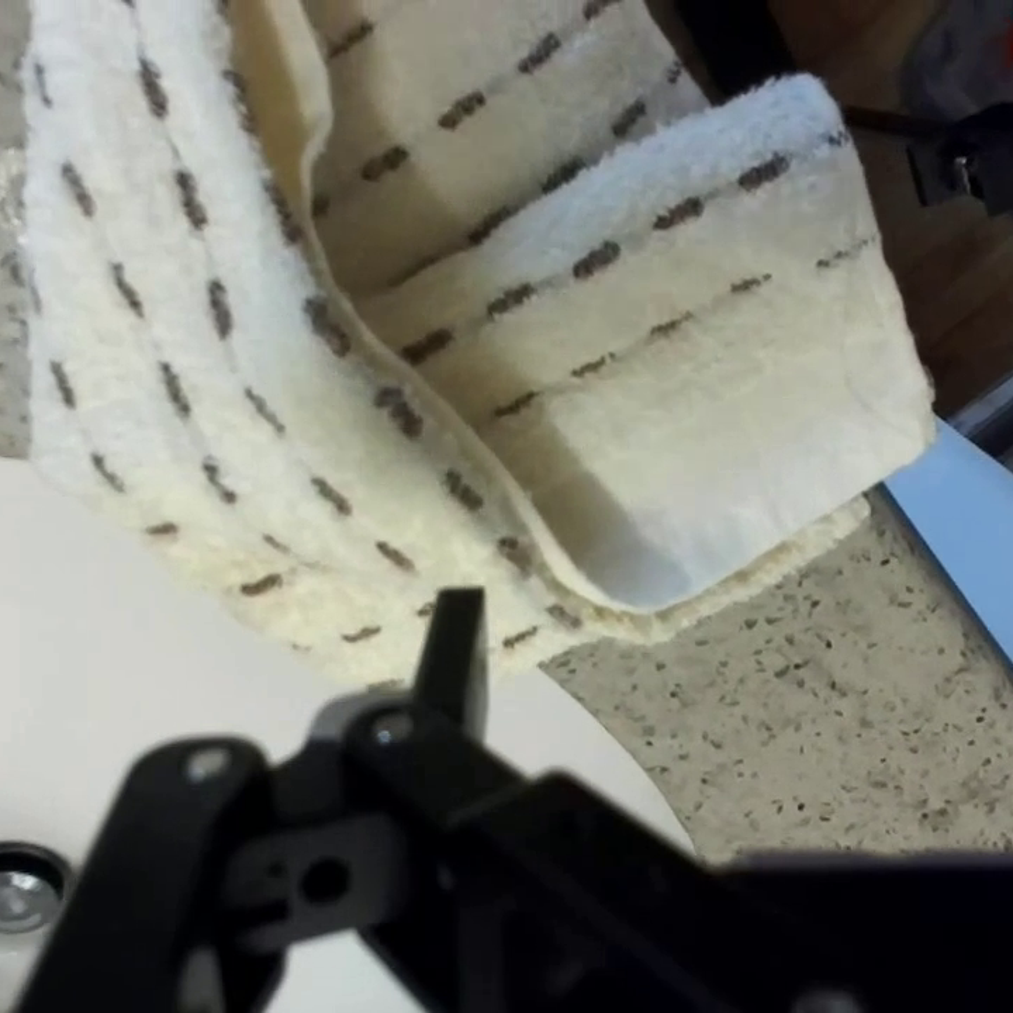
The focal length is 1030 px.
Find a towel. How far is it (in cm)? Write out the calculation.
Position in the image: (469, 335)
Edges: (30, 341), (910, 341)
Size in the image = 910 - 30 = 880 px
Real size: about 17.5 cm
Distance from the camera = focal length * real size / size in the image = 1030 * 17.5 / 880 = 20.5 cm
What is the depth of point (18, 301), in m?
0.219
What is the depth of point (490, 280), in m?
0.200
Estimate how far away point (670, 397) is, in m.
0.217
